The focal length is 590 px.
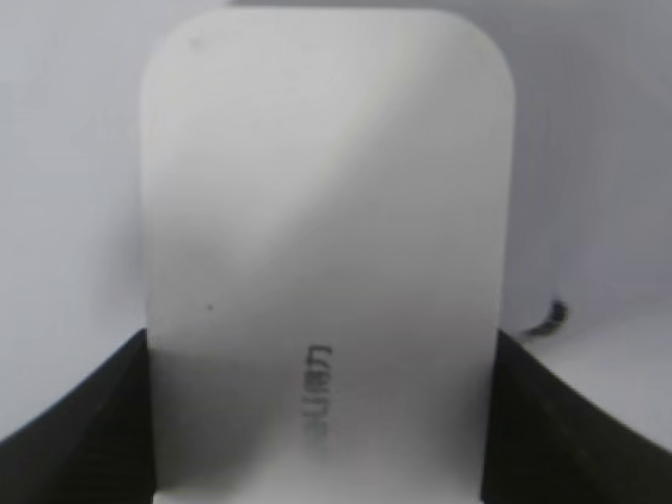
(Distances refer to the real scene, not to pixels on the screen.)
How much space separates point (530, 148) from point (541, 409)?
0.068m

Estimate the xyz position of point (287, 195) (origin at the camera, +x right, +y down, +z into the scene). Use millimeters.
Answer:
(-8, -9, 94)

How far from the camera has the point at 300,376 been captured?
100 millimetres

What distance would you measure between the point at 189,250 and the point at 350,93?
0.120 ft

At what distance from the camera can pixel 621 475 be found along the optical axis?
0.071 m

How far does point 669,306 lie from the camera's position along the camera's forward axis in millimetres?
142

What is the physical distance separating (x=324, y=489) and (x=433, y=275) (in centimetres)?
4.2

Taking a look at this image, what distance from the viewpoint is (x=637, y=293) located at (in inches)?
5.59

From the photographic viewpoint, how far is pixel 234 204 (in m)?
0.095

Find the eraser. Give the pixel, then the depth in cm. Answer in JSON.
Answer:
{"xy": [327, 277], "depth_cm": 9.7}

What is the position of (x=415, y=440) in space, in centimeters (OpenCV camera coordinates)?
(1.4, 3.3, 10.3)

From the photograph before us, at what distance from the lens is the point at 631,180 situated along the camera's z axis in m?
0.136

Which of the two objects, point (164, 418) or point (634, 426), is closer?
point (164, 418)

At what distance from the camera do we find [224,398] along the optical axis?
0.101m

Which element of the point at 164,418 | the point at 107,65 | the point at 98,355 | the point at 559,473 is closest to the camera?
the point at 559,473

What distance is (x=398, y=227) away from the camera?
0.095 metres

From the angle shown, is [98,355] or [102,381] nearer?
[102,381]

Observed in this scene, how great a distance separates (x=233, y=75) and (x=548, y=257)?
0.088m
